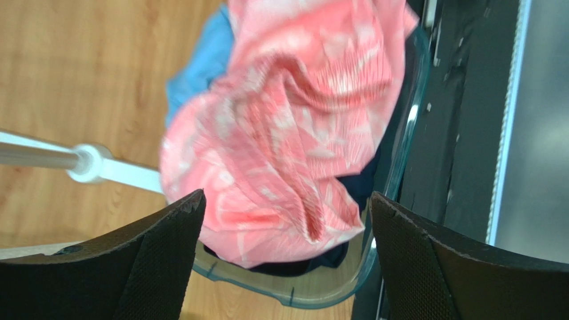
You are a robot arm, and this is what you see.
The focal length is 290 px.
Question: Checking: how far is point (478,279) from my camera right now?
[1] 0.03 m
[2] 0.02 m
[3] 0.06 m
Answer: [3] 0.06 m

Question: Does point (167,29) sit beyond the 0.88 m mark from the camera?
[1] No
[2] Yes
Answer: [1] No

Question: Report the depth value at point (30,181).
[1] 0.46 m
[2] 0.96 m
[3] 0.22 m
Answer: [1] 0.46 m

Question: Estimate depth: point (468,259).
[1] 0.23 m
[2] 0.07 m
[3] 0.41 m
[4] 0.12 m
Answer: [2] 0.07 m

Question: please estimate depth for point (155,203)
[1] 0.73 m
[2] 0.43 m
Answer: [2] 0.43 m

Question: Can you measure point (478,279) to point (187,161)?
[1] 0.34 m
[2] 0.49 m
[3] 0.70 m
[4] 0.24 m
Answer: [4] 0.24 m

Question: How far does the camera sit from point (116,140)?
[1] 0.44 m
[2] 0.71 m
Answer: [1] 0.44 m

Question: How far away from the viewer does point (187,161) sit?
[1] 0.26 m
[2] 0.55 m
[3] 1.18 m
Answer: [1] 0.26 m

